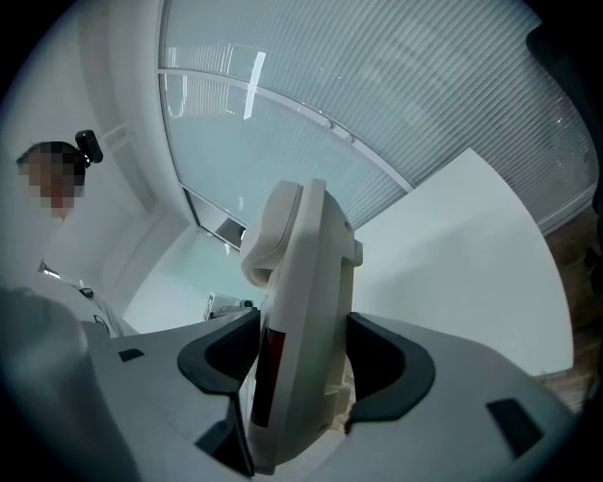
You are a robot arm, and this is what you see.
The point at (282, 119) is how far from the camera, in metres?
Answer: around 0.508 m
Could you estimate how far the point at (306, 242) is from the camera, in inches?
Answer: around 3.4 in
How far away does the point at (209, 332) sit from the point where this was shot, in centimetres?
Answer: around 6.2 cm
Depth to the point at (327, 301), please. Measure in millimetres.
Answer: around 83 mm
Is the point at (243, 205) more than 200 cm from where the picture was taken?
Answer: no
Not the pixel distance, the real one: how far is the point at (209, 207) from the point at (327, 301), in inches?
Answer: around 85.3 in
